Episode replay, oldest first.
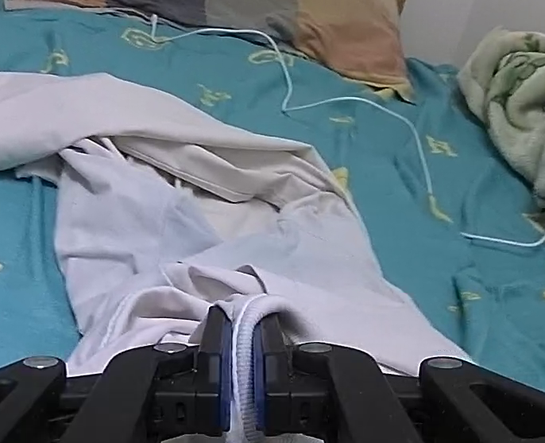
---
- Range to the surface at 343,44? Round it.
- 40 in
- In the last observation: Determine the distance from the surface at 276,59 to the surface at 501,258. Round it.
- 19 in
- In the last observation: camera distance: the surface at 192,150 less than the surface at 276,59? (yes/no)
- Yes
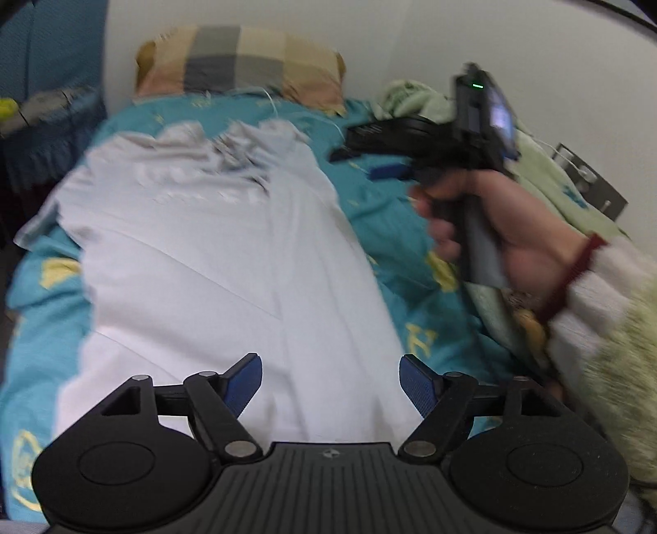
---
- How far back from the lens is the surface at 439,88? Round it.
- 39 in
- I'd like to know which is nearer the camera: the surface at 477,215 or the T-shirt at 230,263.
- The surface at 477,215
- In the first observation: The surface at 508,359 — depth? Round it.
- 18 in
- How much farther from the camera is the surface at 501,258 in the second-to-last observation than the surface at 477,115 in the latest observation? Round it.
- 16 in
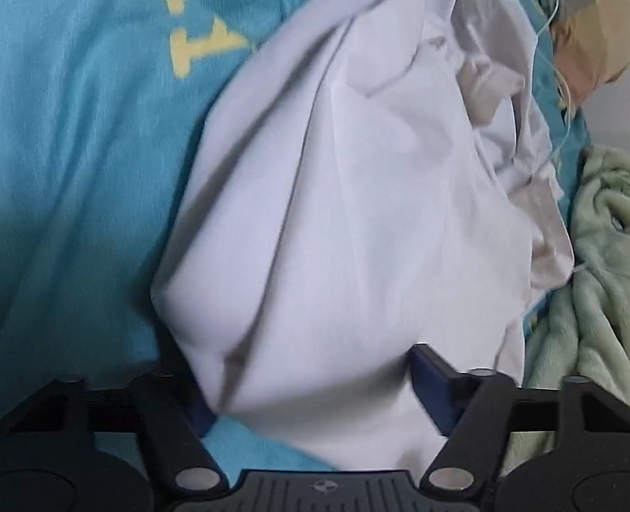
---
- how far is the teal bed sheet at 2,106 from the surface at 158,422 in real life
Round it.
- 4 in
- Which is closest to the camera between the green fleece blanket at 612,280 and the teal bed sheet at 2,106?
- The teal bed sheet
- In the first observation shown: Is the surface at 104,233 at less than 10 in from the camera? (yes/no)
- No
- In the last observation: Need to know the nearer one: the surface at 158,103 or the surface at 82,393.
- The surface at 82,393
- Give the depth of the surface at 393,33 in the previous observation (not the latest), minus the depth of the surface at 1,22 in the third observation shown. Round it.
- 39 in
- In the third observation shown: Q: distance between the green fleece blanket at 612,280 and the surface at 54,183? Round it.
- 27 in
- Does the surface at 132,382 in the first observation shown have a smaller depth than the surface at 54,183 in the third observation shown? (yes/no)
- Yes
